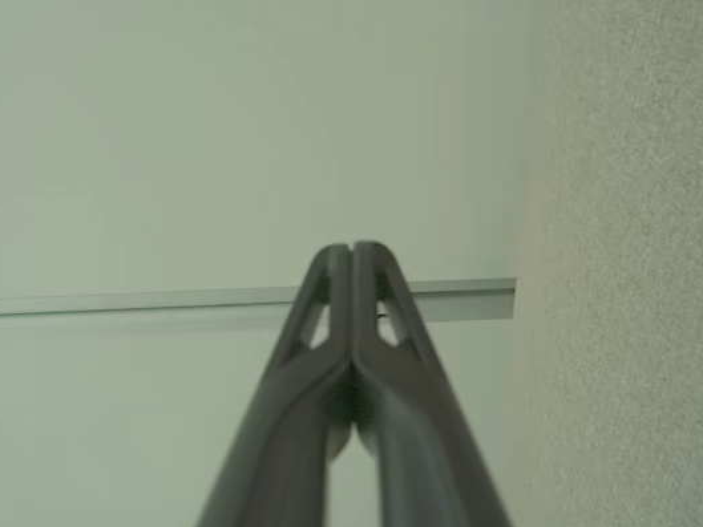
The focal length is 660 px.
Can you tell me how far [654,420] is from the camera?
232 millimetres

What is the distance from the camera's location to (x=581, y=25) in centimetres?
26.0

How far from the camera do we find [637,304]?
23.5 centimetres

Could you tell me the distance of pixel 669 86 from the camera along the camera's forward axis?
0.202 metres

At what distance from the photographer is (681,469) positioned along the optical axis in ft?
0.721

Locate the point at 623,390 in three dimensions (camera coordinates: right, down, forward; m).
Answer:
(0.102, 0.047, 0.253)

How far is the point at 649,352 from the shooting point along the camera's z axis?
230 mm

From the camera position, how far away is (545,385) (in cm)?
33.7

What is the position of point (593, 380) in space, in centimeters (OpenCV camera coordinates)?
(10.0, 4.8, 27.8)

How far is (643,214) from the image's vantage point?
225 mm

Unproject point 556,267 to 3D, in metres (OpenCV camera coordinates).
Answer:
(0.095, 0.001, 0.307)

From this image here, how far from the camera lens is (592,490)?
0.292m
